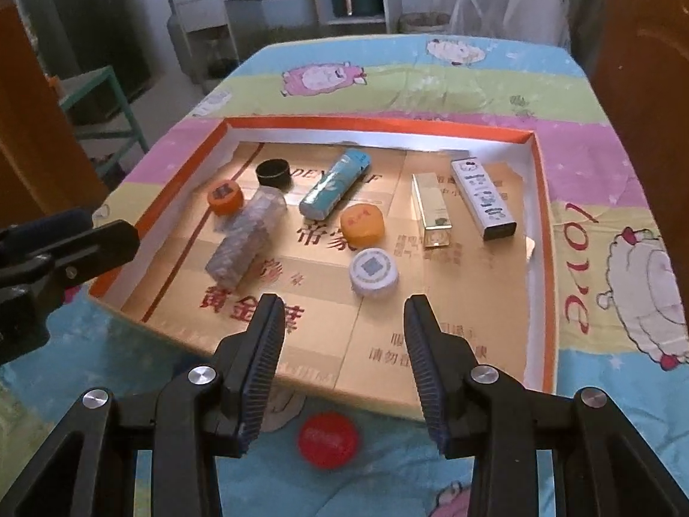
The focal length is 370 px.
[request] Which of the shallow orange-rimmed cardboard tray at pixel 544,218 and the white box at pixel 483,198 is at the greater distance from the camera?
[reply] the white box
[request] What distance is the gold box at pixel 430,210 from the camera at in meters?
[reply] 0.243 metres
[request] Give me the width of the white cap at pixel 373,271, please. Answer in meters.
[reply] 0.029 metres
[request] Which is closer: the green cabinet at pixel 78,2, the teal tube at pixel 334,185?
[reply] the teal tube
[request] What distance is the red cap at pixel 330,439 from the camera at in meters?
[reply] 0.156 metres
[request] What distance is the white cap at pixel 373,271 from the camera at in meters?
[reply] 0.221 metres
